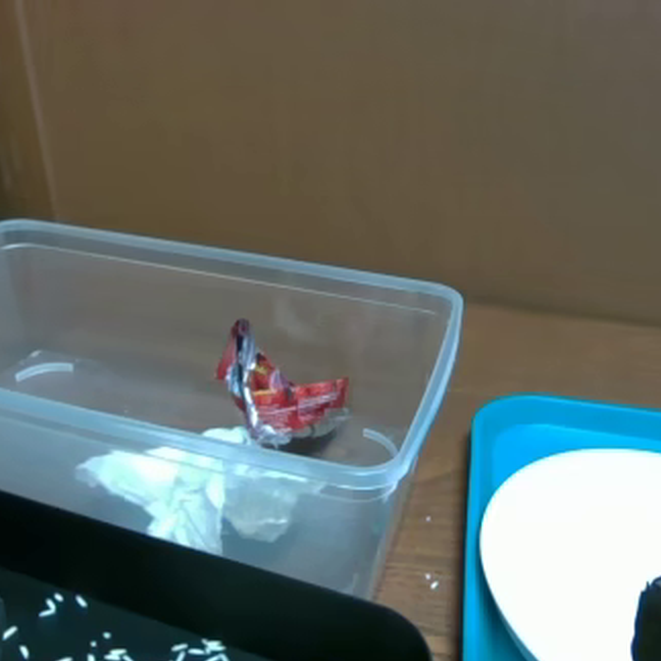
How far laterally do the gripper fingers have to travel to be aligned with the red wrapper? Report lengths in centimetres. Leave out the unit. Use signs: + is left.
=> +1.6
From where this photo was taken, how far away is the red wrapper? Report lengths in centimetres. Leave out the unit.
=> 34.3
